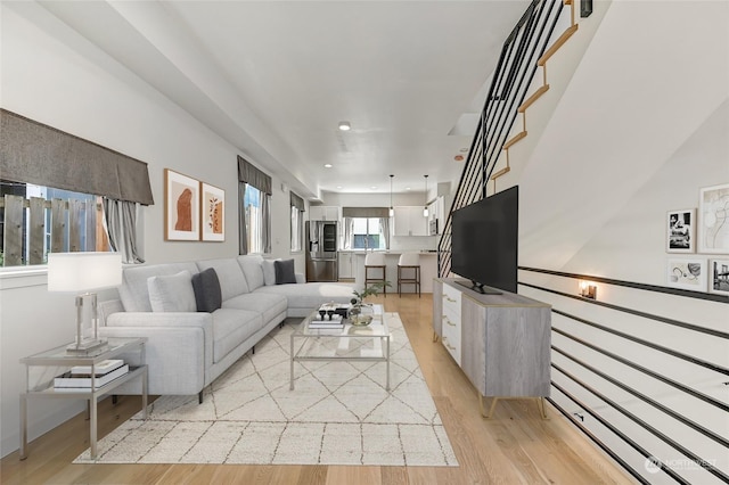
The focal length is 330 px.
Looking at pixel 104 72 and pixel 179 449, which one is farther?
pixel 104 72

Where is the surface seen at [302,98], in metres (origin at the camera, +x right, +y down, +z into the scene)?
(-0.71, -1.65, 3.84)

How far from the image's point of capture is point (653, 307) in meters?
3.31

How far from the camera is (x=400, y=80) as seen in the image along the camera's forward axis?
3414mm

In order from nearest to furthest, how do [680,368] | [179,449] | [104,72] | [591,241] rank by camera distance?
[179,449]
[104,72]
[680,368]
[591,241]

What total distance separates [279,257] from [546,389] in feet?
19.4

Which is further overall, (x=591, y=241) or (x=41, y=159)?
(x=591, y=241)

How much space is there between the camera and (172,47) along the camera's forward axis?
257cm

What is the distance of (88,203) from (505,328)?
314 cm

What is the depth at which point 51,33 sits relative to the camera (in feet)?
6.97

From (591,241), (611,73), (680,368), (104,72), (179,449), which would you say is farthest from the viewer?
(591,241)

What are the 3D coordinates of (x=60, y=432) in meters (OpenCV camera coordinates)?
(-1.89, 1.18, 2.08)

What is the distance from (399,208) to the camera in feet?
32.1

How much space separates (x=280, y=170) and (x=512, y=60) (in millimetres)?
4301

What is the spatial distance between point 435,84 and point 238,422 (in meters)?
3.49

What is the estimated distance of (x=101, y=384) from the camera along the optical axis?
1.92 meters

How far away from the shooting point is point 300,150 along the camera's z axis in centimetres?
609

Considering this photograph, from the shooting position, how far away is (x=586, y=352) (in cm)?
423

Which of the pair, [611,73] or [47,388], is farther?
[47,388]

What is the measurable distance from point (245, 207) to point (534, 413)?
4.79 m

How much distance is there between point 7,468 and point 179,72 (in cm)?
277

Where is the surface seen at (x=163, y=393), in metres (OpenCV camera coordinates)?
(-1.36, 1.02, 2.26)

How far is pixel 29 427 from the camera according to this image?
1969 mm
